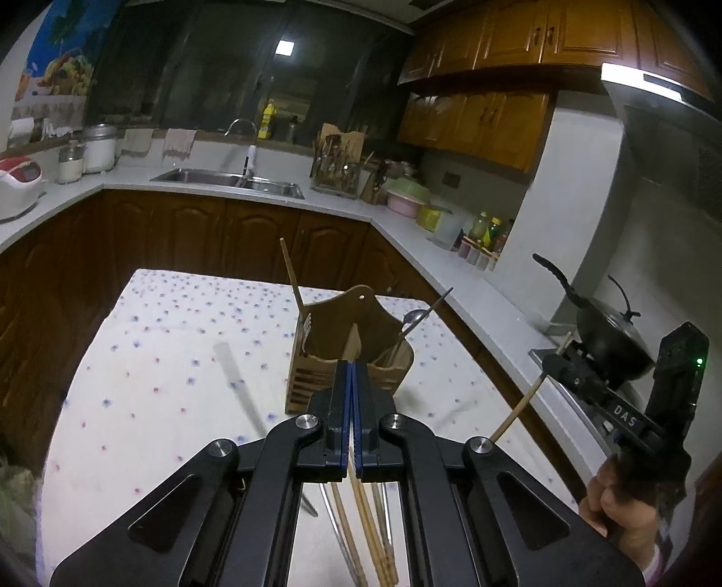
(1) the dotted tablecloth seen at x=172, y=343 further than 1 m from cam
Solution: No.
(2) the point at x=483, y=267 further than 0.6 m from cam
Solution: Yes.
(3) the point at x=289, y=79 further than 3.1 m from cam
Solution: No.
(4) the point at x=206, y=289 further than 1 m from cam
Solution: No.
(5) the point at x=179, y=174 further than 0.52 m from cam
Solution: Yes.
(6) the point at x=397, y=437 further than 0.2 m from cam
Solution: No.
